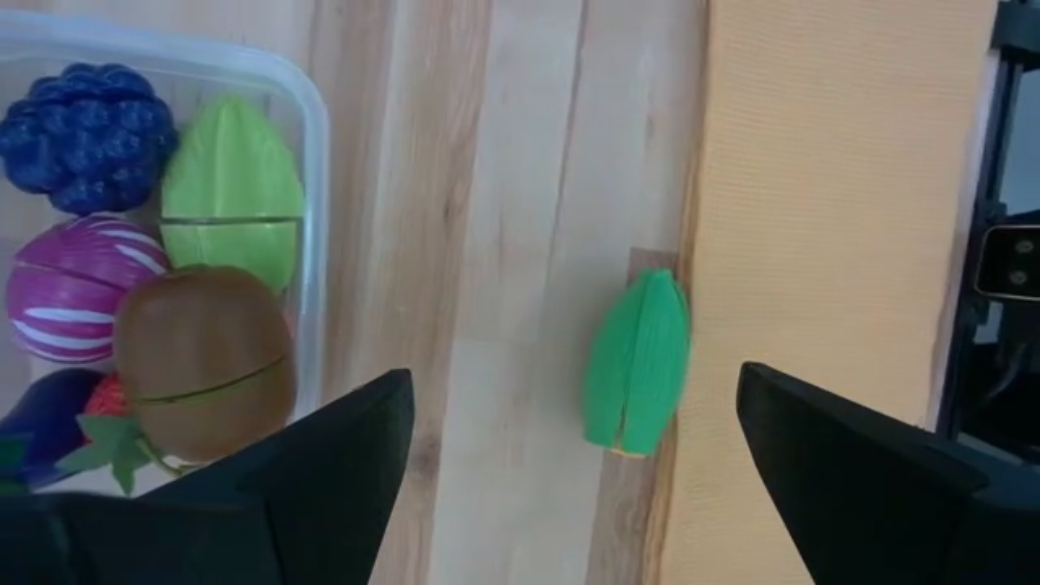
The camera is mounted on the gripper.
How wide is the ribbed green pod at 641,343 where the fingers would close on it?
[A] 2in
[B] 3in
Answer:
A
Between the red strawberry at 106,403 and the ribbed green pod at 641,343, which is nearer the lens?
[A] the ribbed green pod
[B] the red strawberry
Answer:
B
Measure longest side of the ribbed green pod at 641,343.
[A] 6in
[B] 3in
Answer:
B
